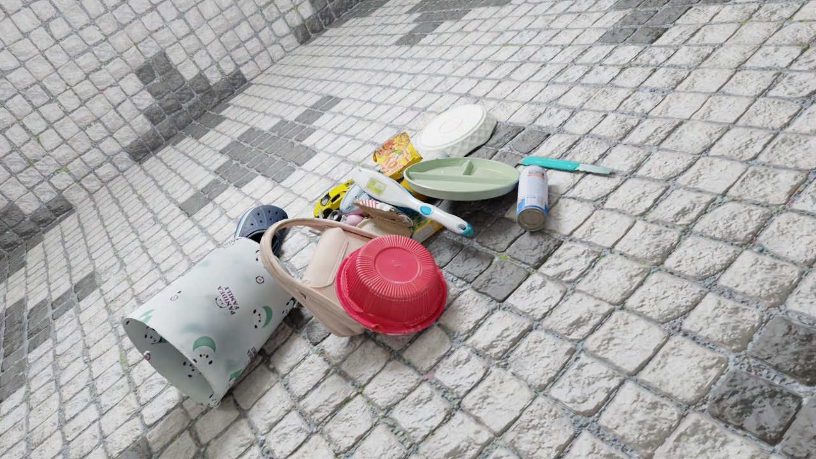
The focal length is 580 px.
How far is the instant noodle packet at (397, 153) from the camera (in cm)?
141.9
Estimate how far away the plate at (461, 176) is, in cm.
115.8
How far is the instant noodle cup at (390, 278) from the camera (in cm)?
97.2
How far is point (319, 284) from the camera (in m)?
0.99
